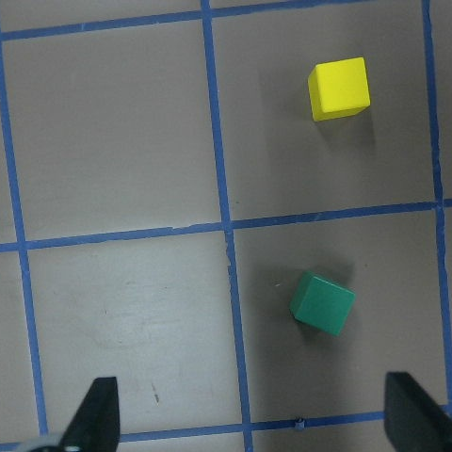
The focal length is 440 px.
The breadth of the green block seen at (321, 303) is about 5.8 cm.
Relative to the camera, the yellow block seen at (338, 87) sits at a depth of 44.7 cm.
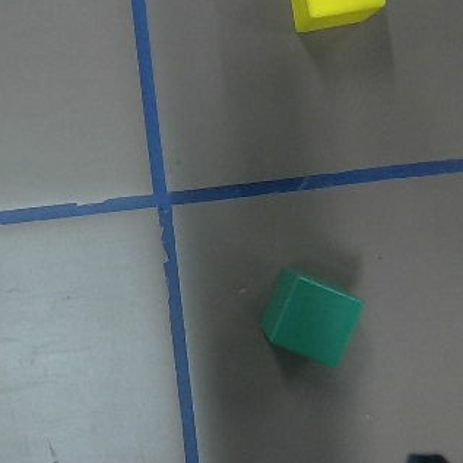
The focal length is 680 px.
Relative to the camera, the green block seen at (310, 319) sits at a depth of 45.8 cm.
